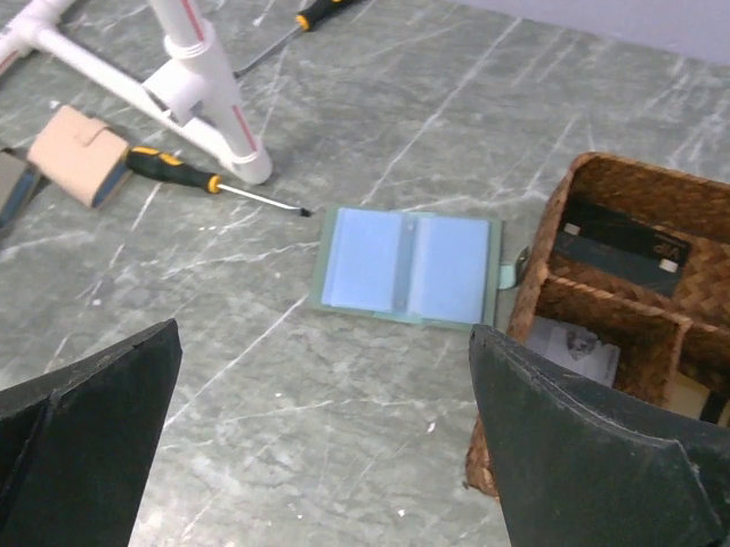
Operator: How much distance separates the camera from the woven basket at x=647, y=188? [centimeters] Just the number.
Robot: 39.9
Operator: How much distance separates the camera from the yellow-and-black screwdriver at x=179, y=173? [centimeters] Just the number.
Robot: 47.6
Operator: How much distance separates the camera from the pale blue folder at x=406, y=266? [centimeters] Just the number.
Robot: 43.8
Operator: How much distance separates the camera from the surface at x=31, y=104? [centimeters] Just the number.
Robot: 54.6
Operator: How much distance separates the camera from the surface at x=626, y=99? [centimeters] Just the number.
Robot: 48.5
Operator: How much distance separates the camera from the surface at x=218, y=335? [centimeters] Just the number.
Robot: 43.9
